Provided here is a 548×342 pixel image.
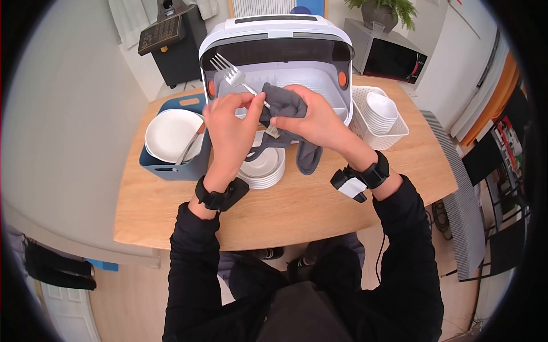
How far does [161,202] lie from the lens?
396 mm

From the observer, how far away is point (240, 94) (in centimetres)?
24.6

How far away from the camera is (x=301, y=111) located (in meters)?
0.240

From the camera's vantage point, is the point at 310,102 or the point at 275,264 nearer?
the point at 310,102

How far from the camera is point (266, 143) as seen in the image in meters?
0.293

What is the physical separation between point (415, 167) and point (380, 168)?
357 millimetres

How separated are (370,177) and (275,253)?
0.895 meters

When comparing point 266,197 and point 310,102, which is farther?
point 266,197

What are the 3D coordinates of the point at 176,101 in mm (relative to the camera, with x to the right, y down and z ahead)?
(-289, -207, 478)

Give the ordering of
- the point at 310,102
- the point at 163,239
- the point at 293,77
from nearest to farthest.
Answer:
the point at 310,102 < the point at 163,239 < the point at 293,77

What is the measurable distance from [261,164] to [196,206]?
160mm

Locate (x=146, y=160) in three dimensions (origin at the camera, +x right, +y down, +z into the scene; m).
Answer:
(-0.298, -0.016, 0.358)

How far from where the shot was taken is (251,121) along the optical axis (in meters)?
0.246

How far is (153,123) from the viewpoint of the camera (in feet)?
1.312

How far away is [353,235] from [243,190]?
1.926 feet

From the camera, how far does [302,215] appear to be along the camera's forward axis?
14.64 inches

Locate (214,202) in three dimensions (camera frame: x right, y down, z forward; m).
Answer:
(-0.084, 0.058, 0.268)

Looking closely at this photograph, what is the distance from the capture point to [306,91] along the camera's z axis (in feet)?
0.761

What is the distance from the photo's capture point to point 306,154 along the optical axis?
1.107 ft

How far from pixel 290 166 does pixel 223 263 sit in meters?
0.447

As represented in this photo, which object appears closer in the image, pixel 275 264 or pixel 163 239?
pixel 163 239

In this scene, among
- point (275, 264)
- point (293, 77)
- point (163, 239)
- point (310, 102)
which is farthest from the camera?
point (275, 264)

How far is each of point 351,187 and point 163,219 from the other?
0.431m
